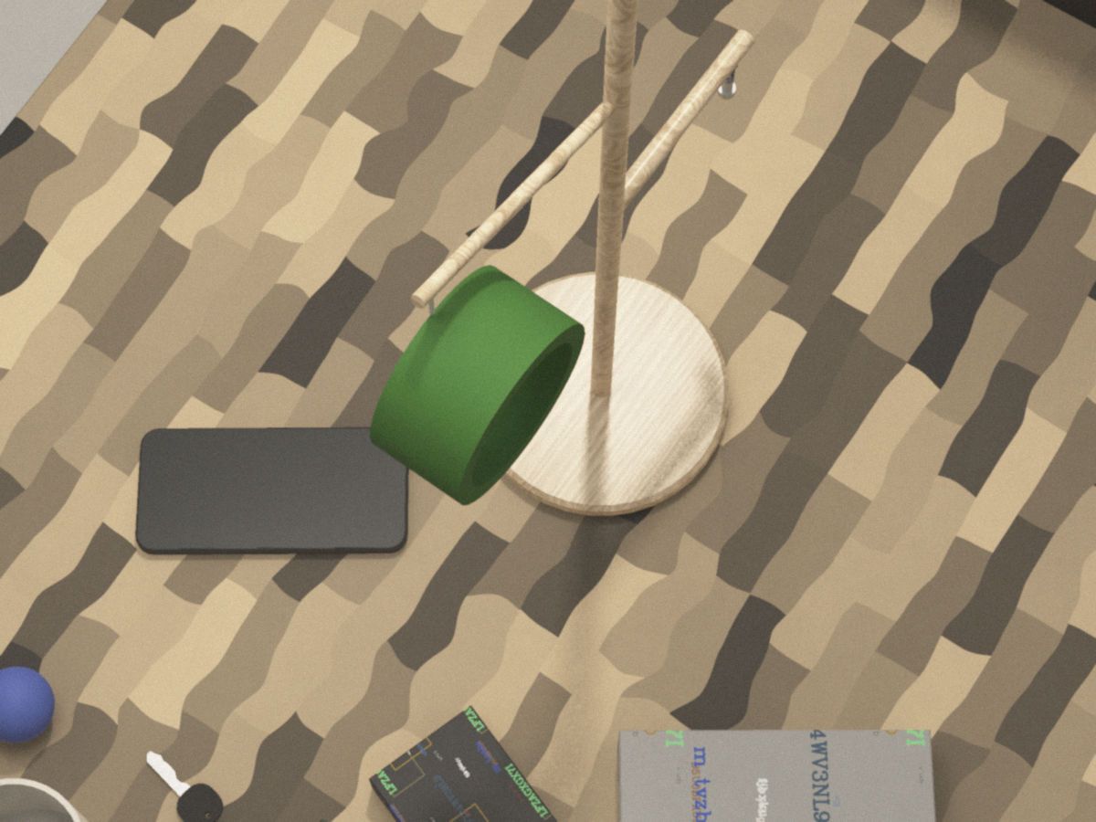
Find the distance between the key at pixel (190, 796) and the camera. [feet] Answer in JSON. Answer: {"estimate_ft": 4.4}
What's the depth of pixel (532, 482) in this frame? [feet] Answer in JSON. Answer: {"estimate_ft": 4.5}
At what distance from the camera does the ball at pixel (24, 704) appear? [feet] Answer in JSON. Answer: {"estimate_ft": 4.3}
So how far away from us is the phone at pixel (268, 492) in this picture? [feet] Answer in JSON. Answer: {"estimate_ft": 4.6}
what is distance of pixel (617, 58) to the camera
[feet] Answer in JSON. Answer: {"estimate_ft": 3.3}
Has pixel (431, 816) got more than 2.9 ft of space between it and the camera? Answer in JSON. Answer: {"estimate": true}
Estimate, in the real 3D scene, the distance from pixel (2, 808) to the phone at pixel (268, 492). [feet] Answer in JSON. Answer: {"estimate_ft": 0.8}
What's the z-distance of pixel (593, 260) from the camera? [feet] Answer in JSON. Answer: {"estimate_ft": 4.8}
